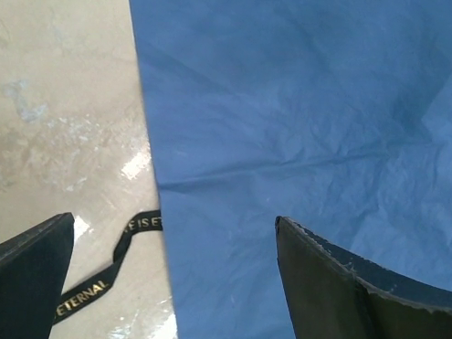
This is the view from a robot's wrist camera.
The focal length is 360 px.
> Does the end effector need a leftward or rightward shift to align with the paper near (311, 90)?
right
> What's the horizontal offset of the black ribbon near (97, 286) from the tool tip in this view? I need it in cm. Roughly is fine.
10 left
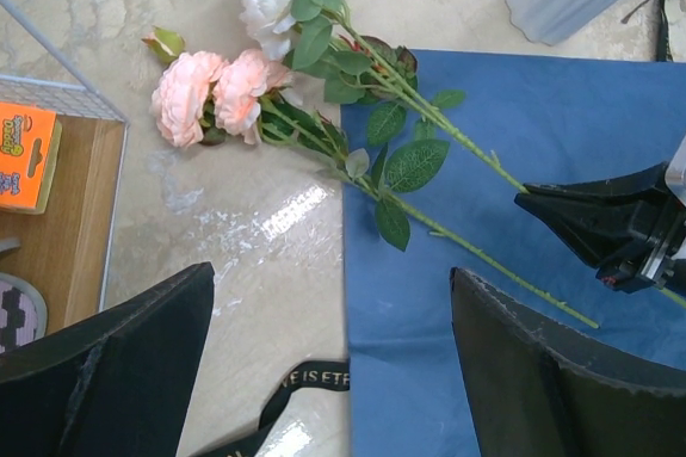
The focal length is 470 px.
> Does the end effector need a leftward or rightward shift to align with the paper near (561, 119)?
right
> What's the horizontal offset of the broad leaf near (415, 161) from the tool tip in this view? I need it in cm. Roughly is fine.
5 right
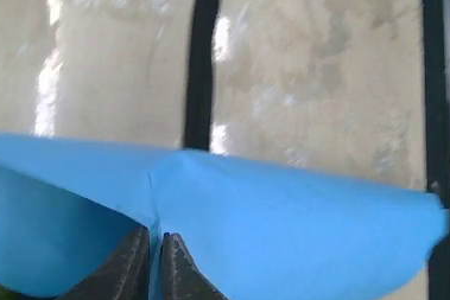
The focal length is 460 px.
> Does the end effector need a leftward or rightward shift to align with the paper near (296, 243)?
right
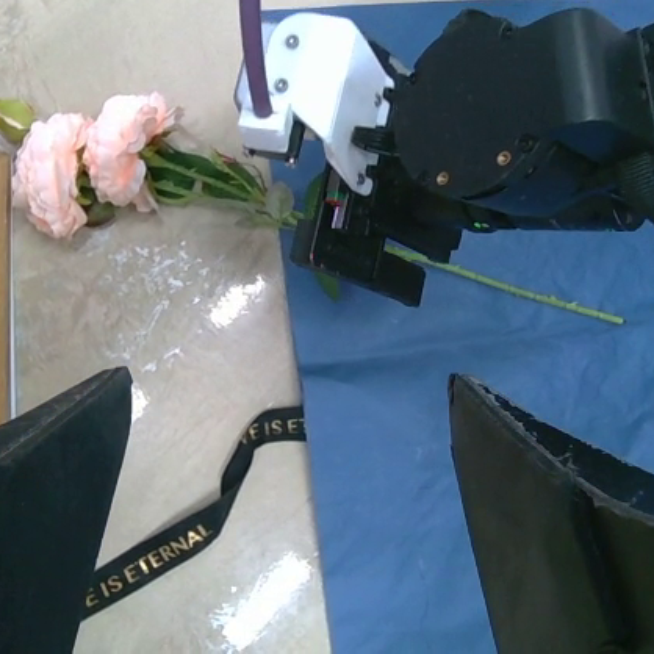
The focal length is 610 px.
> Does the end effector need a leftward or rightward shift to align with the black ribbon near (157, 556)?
left
